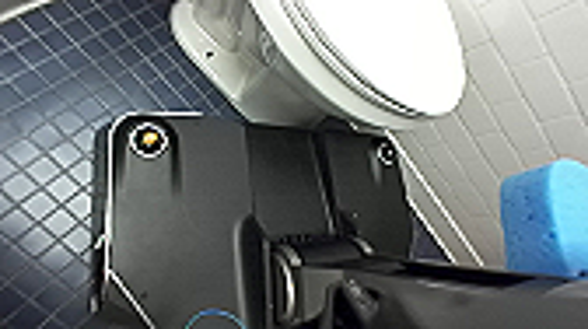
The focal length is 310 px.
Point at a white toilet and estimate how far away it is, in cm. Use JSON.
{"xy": [355, 61], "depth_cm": 49.8}
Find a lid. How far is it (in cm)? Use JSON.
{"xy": [383, 40], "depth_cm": 53.8}
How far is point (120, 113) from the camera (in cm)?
74.9
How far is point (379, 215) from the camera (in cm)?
71.0
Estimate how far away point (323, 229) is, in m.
0.653
